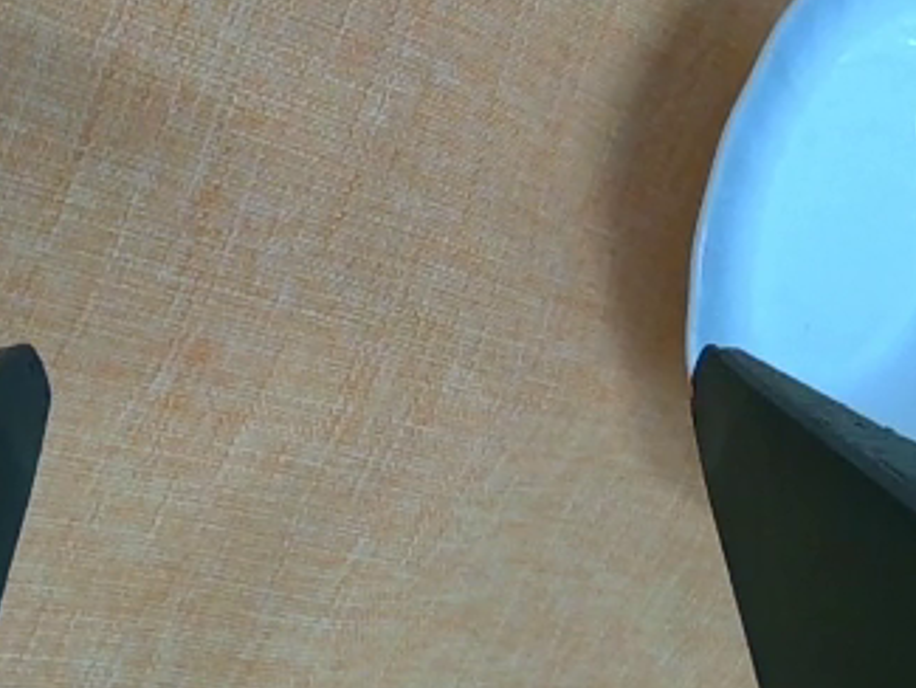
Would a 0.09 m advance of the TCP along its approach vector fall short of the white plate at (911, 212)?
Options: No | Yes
Yes
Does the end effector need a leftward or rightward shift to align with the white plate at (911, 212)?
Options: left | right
right
